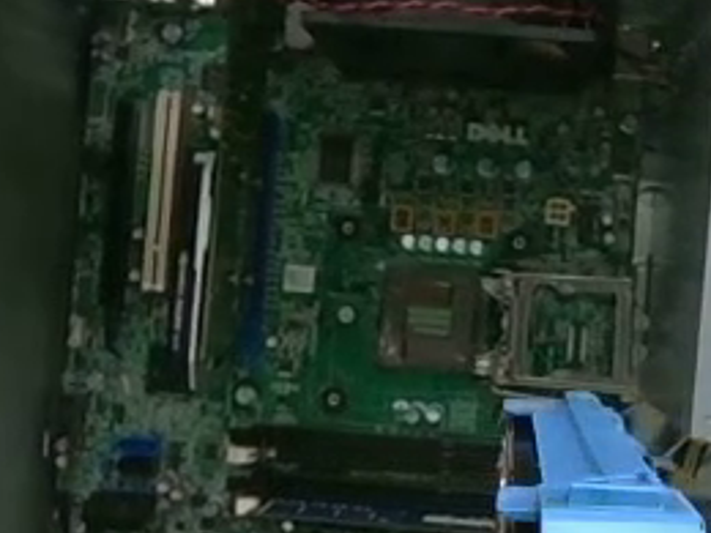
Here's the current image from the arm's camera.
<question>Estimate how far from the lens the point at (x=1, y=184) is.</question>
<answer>Somewhere near 0.40 metres.</answer>
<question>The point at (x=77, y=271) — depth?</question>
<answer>It's about 0.50 metres away.</answer>
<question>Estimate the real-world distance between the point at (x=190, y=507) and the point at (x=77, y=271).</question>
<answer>Around 0.11 metres.</answer>
